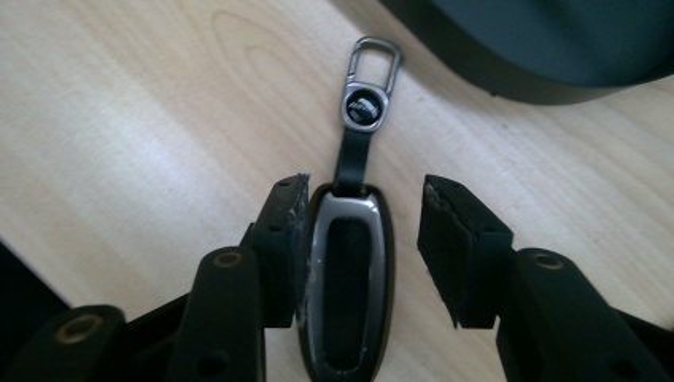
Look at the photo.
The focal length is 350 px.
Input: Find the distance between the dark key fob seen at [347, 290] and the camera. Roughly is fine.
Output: 6 in
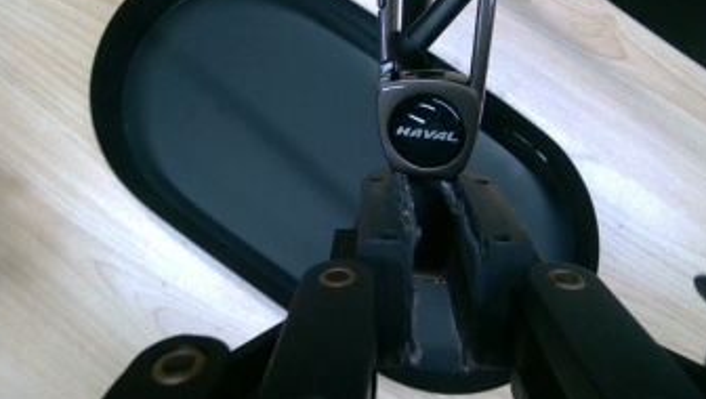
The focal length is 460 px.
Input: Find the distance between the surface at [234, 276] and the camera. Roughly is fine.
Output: 11 in
